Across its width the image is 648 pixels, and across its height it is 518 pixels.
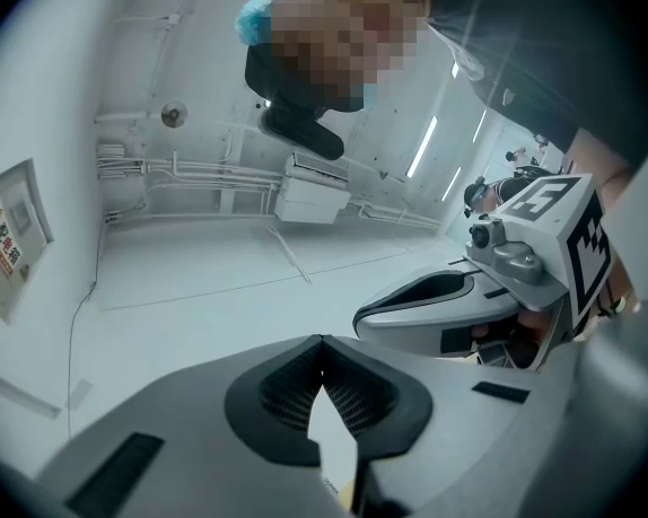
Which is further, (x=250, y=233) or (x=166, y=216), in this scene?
(x=250, y=233)

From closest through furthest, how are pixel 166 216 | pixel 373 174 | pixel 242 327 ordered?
pixel 242 327 → pixel 166 216 → pixel 373 174

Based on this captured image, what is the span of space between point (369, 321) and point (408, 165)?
473.9cm

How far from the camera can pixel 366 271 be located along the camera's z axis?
215.0cm

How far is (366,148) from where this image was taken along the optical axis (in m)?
2.782

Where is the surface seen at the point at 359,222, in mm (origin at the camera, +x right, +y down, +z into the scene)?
(775, -784, 3603)

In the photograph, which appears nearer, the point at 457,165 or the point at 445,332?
the point at 445,332

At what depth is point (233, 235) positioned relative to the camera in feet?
5.744

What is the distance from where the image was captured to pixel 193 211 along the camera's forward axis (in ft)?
5.119

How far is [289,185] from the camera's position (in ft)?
5.800

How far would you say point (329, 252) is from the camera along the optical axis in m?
2.197

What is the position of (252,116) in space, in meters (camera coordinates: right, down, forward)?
(-0.808, -1.598, 1.476)

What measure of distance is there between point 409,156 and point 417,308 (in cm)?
466.5

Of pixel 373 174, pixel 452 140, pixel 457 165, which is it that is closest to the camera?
pixel 373 174

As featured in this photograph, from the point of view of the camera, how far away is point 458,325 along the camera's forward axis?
0.093 metres

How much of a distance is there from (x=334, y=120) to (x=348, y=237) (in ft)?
6.067

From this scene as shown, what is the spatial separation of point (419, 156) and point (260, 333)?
12.008ft

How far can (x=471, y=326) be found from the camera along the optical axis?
8.8 cm

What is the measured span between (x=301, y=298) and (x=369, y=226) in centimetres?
278.8

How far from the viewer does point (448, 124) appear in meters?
3.567

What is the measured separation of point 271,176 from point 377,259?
1877 mm

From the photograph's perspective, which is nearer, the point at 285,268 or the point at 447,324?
the point at 447,324

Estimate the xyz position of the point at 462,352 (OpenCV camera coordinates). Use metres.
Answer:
(0.098, 0.068, 0.094)
